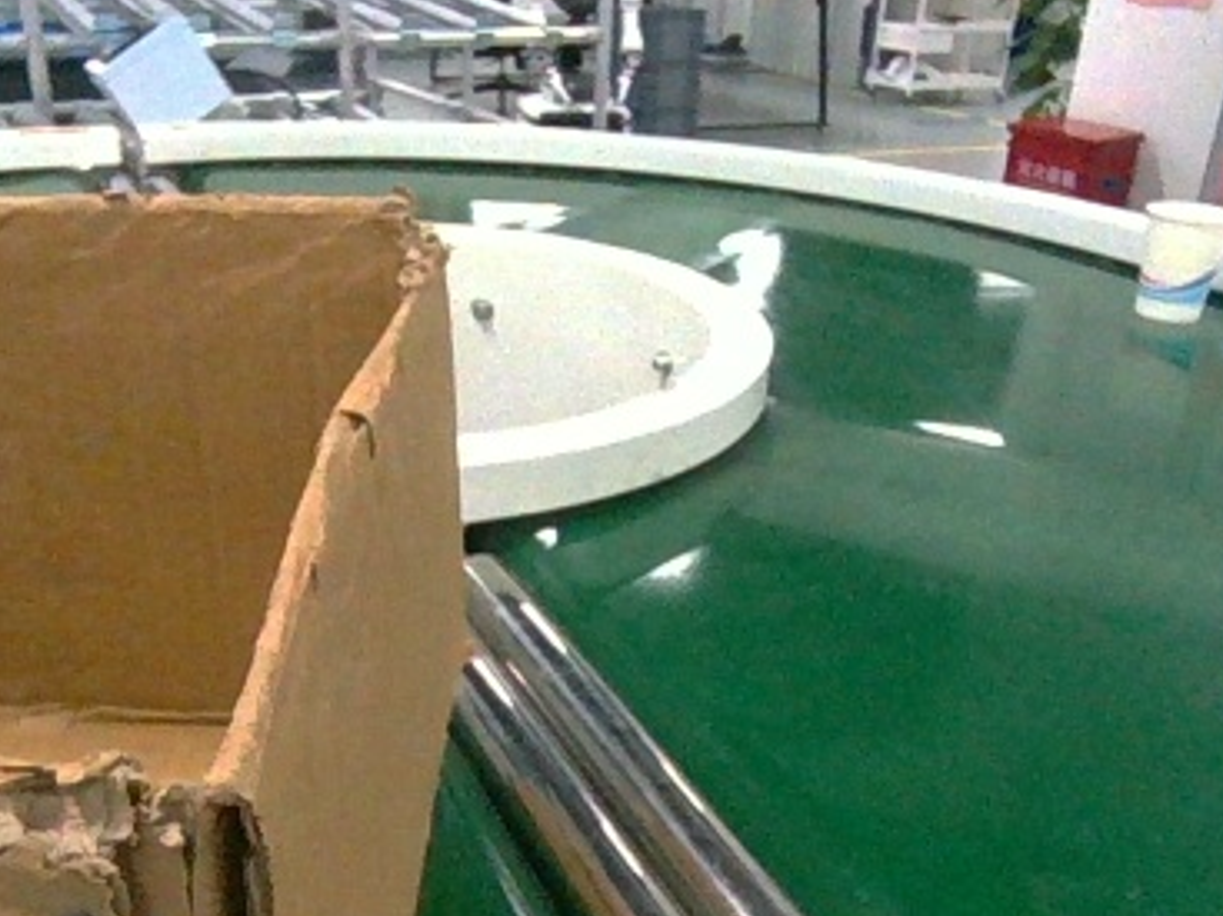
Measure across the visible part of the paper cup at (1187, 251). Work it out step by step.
Actual span ≈ 9.4 cm
Endpoints: (1177, 320), (1194, 205)
Span in the image = sqrt((1194 - 1177)^2 + (320 - 205)^2) = 116 px
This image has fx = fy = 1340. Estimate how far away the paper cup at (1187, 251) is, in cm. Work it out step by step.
Distance = focal length * actual span / span in the image = 1340 * 9.4 / 116 = 108.6 cm
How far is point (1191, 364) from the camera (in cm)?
102.4
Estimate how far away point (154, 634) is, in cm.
49.2
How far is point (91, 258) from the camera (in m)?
0.43
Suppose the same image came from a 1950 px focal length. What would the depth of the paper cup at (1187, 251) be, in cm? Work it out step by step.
Distance = focal length * actual span / span in the image = 1950 * 9.4 / 116 = 158.0 cm
